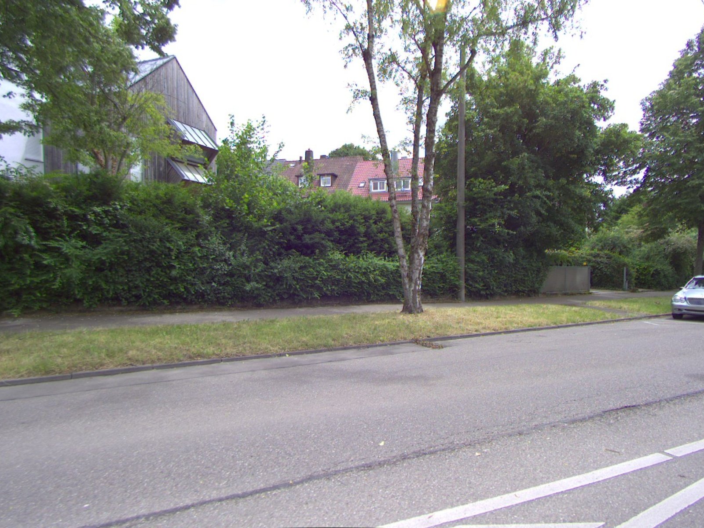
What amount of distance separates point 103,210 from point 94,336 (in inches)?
158

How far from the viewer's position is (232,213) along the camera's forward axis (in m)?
11.8

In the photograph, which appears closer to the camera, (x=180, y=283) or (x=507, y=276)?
(x=180, y=283)

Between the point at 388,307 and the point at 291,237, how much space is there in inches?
148

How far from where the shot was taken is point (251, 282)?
37.5ft

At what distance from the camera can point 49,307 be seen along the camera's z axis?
31.2 ft

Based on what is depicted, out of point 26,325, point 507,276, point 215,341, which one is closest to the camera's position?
point 215,341

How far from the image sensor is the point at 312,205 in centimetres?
1513

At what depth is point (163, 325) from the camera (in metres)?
8.44

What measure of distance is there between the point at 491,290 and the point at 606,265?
12.2m

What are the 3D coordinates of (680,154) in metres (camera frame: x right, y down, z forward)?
(14.09, -4.51, 19.29)

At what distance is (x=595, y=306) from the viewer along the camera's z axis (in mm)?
14359

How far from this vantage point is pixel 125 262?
1000 cm

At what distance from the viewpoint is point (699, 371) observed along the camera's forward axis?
6.76 metres

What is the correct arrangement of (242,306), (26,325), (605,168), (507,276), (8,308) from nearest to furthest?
(26,325)
(8,308)
(242,306)
(507,276)
(605,168)

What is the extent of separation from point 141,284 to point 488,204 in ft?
41.6

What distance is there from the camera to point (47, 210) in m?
9.39

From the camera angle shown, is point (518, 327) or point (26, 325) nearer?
point (26, 325)

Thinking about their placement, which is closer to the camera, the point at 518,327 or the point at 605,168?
the point at 518,327

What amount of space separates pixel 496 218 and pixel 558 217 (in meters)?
3.15

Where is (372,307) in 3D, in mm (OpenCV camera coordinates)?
(589, 1246, 12895)

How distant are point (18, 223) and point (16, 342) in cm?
361

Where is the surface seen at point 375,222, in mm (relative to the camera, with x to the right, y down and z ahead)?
(796, -1350, 14833)
